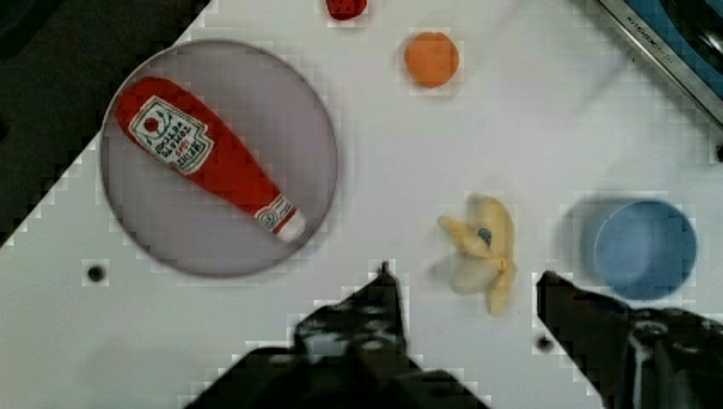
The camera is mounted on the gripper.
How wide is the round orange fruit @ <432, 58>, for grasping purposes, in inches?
2.4 inches.
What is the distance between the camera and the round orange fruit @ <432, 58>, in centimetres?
57.7 centimetres.
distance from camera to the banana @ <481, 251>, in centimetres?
57.1 centimetres.
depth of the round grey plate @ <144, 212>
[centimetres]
57.5 centimetres.
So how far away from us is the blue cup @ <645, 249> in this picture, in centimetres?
58.6 centimetres.
